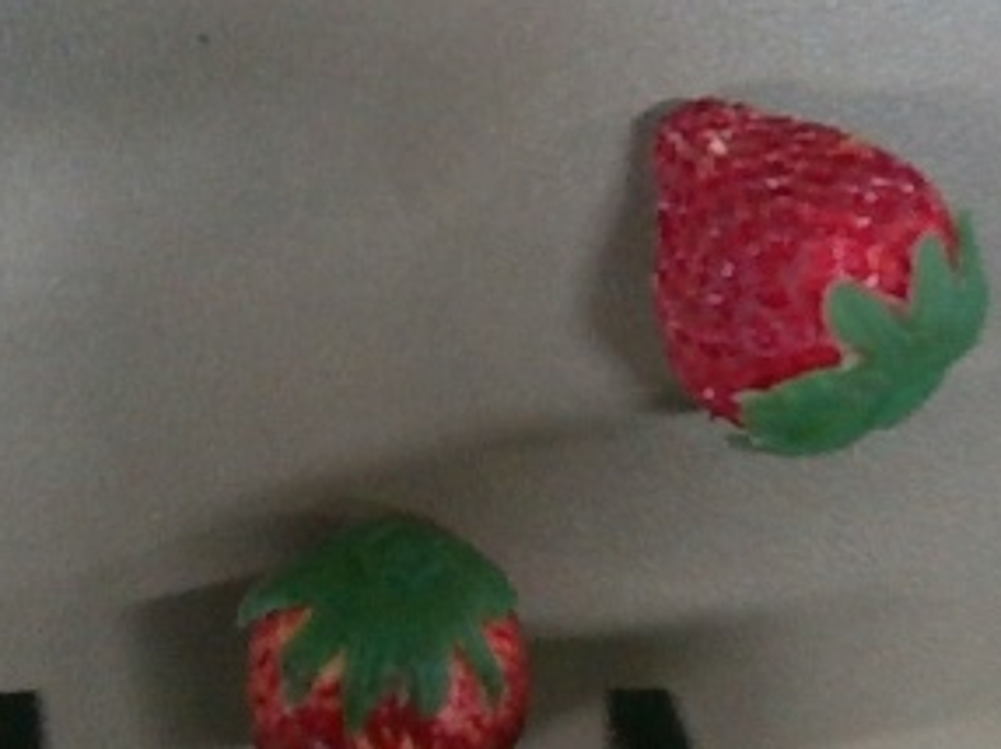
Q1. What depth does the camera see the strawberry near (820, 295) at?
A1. Somewhere near 124 millimeters.

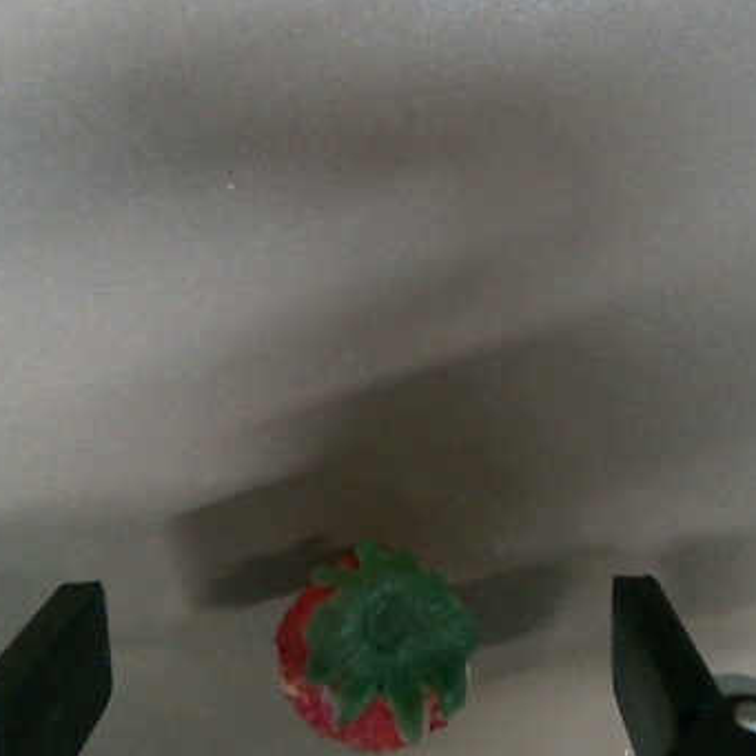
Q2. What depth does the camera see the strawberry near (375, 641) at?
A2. Somewhere near 140 millimeters.

